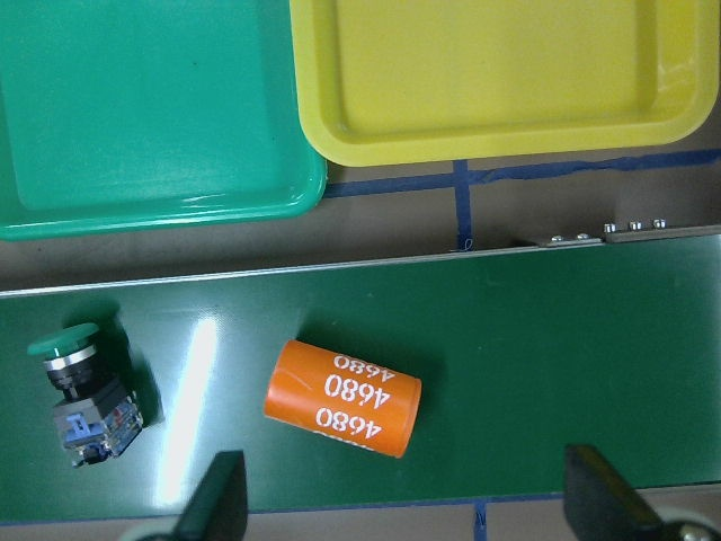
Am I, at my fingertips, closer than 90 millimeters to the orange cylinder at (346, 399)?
nope
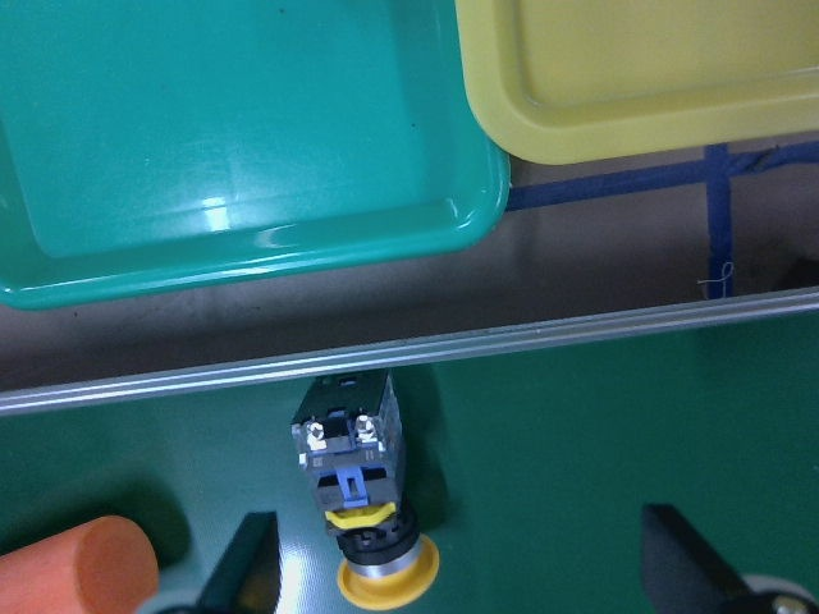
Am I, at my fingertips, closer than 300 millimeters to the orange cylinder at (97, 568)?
yep
